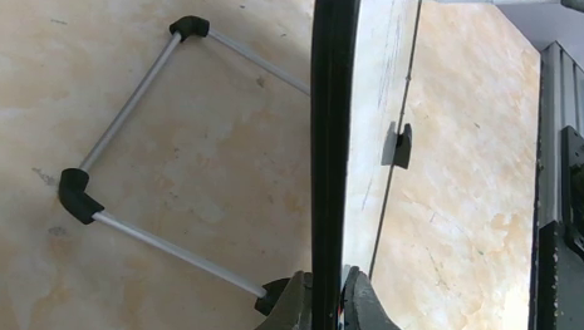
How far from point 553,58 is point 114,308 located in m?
0.714

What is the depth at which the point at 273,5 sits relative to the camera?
0.408 m

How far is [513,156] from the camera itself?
51.9 cm

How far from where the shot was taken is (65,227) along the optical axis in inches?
9.11

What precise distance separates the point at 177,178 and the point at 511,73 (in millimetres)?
484

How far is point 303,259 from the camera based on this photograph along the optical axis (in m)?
0.295

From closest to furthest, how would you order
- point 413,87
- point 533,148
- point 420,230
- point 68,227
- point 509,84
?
1. point 68,227
2. point 420,230
3. point 413,87
4. point 533,148
5. point 509,84

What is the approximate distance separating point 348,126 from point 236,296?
190 mm

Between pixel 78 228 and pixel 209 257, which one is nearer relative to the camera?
pixel 78 228

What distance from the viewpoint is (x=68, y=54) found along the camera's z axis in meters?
0.280

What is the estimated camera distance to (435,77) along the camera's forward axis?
50.6 cm

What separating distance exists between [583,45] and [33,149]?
772mm

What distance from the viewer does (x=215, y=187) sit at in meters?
0.288

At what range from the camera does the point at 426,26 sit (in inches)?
21.61

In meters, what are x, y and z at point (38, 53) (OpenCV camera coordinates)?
(-0.120, -0.052, 0.270)

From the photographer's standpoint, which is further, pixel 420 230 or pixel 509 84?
pixel 509 84

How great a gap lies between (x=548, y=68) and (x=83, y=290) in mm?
700

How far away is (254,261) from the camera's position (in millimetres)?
277

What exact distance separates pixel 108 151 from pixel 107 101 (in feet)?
0.096

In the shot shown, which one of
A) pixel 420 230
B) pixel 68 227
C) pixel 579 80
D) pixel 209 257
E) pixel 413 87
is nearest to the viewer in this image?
pixel 68 227

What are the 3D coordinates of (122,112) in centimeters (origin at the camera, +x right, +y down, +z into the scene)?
(-8.4, -2.6, 27.9)

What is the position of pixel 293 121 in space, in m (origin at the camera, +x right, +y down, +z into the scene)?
(0.001, -0.027, 0.352)

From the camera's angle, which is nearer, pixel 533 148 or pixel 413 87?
pixel 413 87
